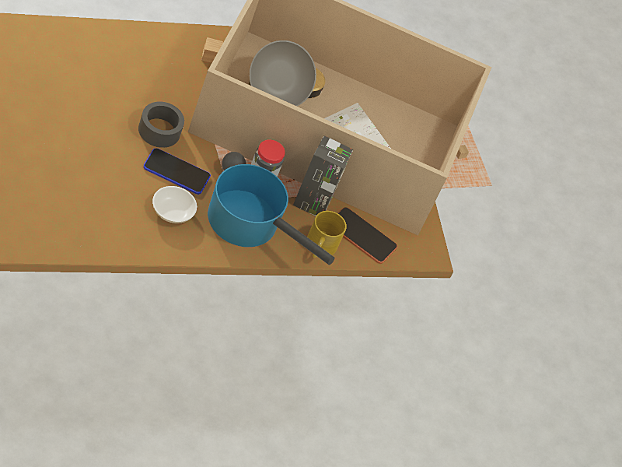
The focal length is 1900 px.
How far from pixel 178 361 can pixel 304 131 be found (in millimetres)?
1087

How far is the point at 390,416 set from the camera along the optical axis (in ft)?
17.380

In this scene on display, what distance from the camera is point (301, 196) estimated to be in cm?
442.5

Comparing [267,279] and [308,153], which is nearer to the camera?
[308,153]

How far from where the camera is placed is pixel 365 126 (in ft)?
15.047

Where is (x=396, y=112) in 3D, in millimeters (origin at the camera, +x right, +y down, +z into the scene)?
(214, -301, 4725)

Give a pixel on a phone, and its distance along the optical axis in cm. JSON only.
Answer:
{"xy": [367, 237], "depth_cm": 444.8}

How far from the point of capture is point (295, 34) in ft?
15.464

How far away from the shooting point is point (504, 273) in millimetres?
5728

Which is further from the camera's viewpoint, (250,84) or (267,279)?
(267,279)

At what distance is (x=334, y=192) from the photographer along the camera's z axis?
4.491 meters

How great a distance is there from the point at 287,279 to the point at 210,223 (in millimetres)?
1162

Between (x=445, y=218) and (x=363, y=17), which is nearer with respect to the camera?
(x=363, y=17)

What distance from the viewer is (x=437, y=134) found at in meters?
4.716

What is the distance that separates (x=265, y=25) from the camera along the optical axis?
15.497 ft

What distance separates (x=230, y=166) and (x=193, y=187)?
10.2 centimetres

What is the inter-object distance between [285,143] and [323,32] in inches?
15.34

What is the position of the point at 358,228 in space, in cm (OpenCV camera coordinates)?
(11.1, -1.2, 445.7)

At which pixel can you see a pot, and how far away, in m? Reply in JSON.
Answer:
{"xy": [253, 209], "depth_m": 4.412}
